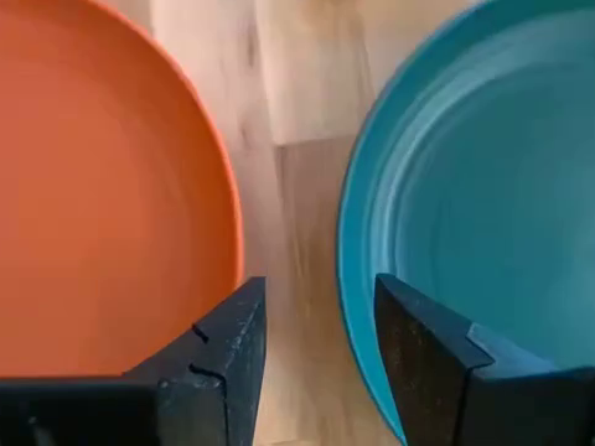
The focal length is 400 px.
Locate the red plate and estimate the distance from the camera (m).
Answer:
(27, 186), 0.156 m

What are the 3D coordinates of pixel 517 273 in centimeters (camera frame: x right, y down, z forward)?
(8.7, 2.0, 16.2)

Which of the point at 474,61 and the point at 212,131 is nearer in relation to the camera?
the point at 212,131

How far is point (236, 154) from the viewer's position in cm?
16.5

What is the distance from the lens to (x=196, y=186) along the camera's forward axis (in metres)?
0.145

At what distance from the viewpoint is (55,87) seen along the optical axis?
0.523 feet

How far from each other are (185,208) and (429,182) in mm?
95

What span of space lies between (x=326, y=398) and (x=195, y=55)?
15.1cm

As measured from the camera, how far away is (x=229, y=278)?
133 millimetres

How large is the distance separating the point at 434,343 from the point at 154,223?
0.116 meters

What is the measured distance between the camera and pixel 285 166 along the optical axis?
0.166 m

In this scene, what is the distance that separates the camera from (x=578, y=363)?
161mm

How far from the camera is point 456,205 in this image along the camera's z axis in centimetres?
16.1

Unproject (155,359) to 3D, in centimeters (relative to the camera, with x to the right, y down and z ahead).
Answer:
(-2.2, 2.1, 6.1)

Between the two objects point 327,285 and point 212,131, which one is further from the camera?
point 327,285

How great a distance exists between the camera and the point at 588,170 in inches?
6.50

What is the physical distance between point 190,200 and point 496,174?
0.120 meters

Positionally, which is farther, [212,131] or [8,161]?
[8,161]
